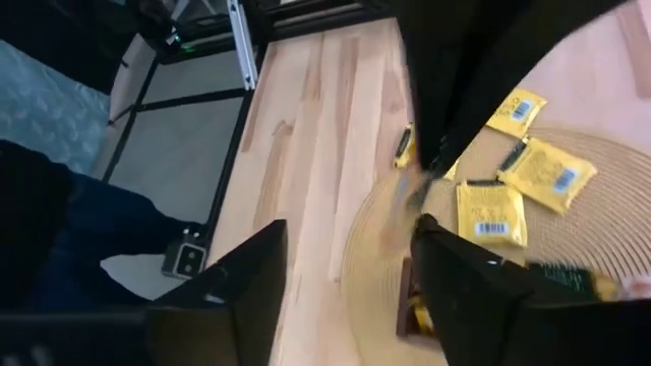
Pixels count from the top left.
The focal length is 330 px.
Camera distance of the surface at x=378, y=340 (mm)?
348 mm
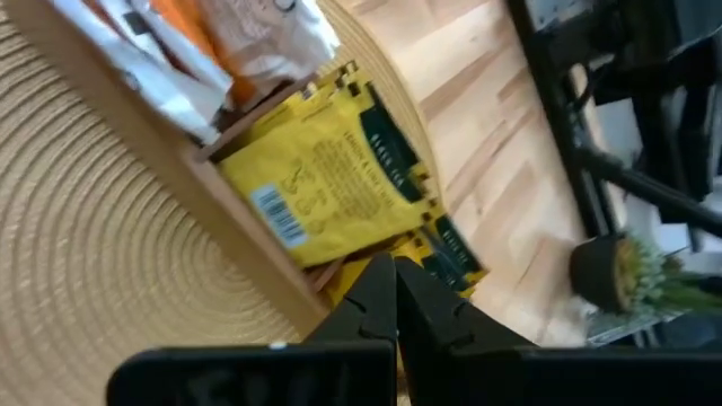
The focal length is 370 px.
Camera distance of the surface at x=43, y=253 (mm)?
145 mm
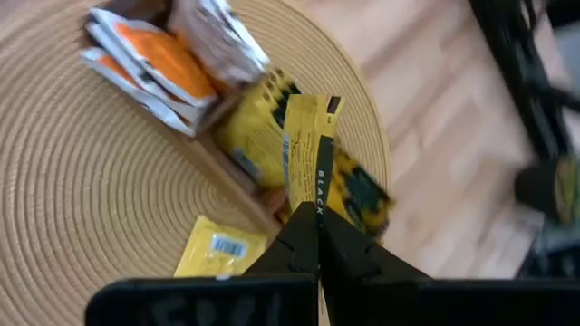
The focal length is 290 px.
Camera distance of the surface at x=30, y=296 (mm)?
189 mm
